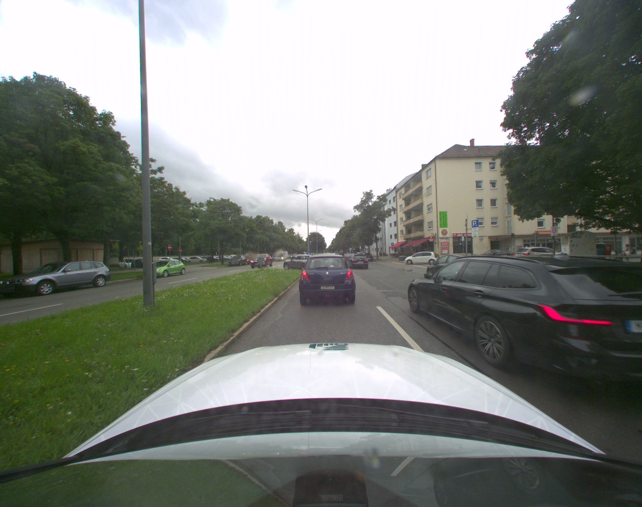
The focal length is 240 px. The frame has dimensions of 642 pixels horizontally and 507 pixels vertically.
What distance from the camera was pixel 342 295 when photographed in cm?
691

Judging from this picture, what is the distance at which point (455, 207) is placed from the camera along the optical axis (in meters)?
35.2

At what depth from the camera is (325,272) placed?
22.6 ft

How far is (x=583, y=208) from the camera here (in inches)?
680

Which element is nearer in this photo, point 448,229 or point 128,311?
point 128,311

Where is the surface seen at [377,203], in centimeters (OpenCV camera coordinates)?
(873, -805, 4059)

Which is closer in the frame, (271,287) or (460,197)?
(271,287)

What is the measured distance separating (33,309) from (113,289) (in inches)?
197

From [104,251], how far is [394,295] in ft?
109

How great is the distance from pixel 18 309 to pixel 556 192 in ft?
85.6

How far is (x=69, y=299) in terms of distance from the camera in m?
10.0

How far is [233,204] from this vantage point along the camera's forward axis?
40740 mm

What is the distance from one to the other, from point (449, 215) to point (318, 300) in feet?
113

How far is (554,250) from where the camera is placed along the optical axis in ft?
70.0

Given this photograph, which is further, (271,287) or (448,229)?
(448,229)

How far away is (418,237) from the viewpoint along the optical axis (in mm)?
42836

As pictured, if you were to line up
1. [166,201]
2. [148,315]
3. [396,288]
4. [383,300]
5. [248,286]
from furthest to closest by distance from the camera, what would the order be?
[166,201]
[396,288]
[248,286]
[383,300]
[148,315]

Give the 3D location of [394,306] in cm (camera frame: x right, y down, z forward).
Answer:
(193, 150, 676)

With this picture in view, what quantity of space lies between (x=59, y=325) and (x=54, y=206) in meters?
17.4

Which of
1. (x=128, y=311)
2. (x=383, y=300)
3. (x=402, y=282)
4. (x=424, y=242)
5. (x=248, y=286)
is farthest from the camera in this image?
(x=424, y=242)

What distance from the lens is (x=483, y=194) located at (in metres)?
35.3

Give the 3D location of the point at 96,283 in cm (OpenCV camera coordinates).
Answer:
(-1370, 188, 1437)

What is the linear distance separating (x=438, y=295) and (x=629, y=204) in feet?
71.1
